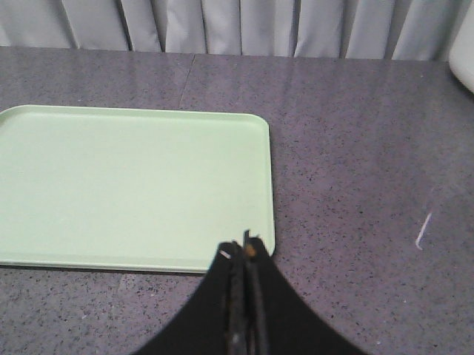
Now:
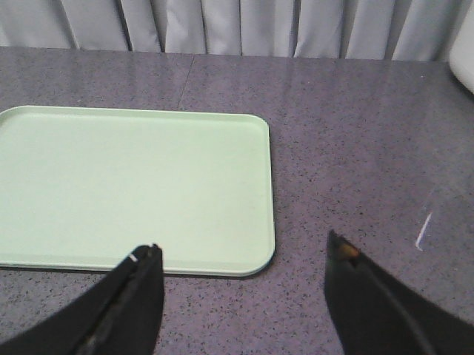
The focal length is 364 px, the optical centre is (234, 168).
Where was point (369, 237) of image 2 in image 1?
[369, 235]
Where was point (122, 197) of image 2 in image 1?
[122, 195]
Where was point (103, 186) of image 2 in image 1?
[103, 184]
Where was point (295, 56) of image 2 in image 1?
[295, 56]
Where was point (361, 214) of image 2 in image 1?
[361, 213]
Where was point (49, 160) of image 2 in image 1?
[49, 159]
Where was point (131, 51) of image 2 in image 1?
[131, 51]
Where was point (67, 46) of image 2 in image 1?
[68, 46]
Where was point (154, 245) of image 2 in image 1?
moved
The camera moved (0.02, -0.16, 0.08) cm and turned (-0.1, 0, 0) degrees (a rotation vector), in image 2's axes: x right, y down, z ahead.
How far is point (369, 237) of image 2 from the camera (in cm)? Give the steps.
Match in image 1: (369, 235)
Lens distortion: small
With the camera's turn undone = (369, 235) rotated by (0.1, 0, 0) degrees = (369, 234)
Parallax in y = 234 − 237 = -3 px, too small to triangulate
Estimated depth ≈ 36.9 cm
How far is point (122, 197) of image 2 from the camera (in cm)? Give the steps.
Match in image 1: (122, 195)
Lens distortion: small
With the camera's turn undone = (122, 195) rotated by (0.1, 0, 0) degrees = (122, 194)
Parallax in y = 194 − 197 = -3 px, too small to triangulate
Estimated depth ≈ 40.3 cm
